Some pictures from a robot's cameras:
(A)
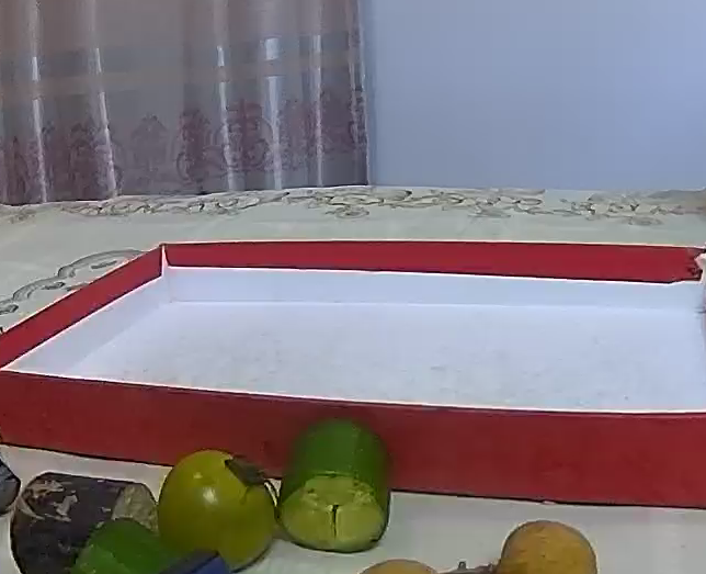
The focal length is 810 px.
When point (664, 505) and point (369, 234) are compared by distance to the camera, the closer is point (664, 505).
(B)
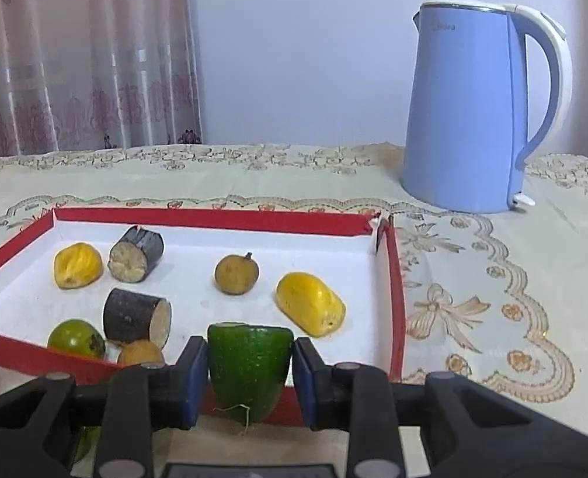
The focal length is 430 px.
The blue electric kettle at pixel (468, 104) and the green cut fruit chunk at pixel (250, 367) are 404 mm apart.
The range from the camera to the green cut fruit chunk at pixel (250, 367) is 125 mm.
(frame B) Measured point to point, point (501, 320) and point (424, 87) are 285 mm apart.
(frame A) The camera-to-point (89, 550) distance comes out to 191 mm.
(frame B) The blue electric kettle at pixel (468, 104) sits 425 mm from the camera.
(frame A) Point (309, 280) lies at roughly 458 mm from the camera.
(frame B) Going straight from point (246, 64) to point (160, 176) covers 855 mm.
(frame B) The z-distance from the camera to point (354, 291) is 319 mm.
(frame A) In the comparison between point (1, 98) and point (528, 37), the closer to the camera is point (1, 98).
